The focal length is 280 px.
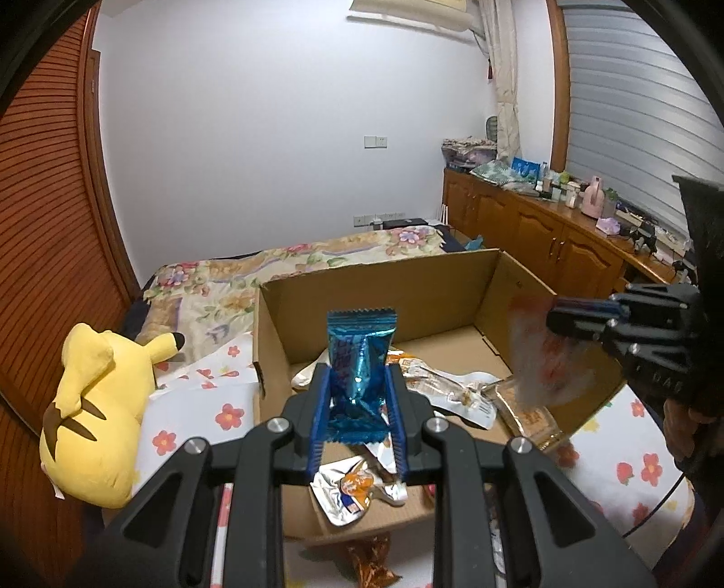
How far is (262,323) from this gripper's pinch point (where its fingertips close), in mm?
147

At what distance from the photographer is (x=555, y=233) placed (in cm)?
116.5

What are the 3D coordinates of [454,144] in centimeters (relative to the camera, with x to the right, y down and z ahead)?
(70.7, -115.7, 173.6)

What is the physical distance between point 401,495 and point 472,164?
206.9 centimetres

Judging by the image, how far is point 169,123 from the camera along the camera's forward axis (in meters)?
1.208

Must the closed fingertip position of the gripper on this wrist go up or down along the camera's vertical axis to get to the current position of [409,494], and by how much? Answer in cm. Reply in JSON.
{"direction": "down", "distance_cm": 15.0}

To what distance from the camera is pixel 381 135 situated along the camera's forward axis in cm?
173.0

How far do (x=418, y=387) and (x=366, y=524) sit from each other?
6.49 inches

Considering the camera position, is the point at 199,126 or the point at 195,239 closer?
the point at 199,126

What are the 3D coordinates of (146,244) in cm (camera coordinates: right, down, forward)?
(-158.2, -42.0, 159.3)

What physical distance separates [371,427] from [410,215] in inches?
88.34

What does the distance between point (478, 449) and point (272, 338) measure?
24.0cm

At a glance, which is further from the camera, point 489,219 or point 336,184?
point 336,184

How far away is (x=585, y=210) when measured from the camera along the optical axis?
1.124 m

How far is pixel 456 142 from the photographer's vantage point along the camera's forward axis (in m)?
1.743

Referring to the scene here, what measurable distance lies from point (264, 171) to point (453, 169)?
139.9 centimetres

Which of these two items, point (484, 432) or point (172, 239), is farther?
point (172, 239)

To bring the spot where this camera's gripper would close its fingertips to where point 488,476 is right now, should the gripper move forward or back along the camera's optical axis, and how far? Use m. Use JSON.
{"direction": "back", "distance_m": 0.067}

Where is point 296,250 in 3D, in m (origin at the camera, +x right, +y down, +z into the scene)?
(-0.291, -0.229, 1.245)

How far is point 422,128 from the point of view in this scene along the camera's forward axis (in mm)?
1763

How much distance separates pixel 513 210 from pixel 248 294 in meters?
1.510

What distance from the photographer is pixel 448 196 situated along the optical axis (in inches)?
80.55

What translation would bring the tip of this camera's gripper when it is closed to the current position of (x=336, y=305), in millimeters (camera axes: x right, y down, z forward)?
(-25, -29, 184)

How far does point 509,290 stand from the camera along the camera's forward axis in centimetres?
32.4

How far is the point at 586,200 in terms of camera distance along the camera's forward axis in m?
1.095

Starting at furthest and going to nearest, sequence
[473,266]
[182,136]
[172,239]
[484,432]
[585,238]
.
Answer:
[172,239] → [182,136] → [585,238] → [473,266] → [484,432]

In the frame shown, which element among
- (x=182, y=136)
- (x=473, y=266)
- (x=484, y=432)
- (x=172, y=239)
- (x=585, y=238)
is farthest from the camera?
(x=172, y=239)
